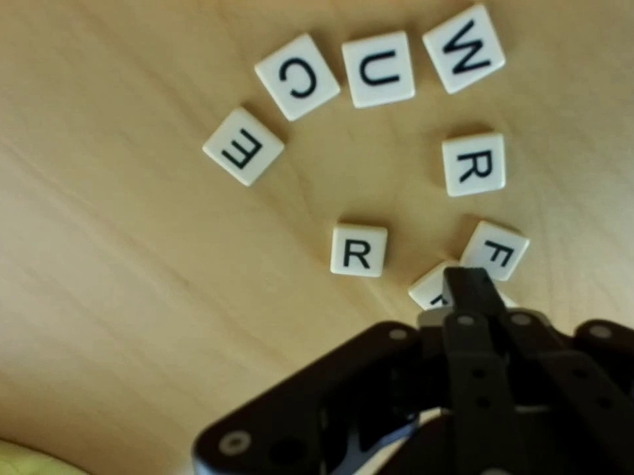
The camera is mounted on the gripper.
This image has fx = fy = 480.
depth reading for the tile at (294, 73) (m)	0.14
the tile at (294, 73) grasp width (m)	0.02
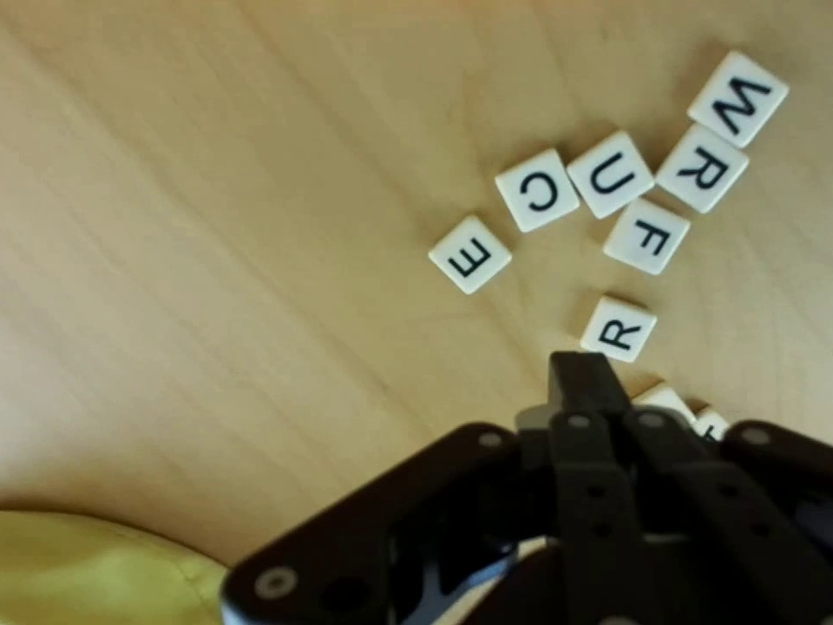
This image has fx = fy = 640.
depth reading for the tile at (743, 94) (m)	0.17
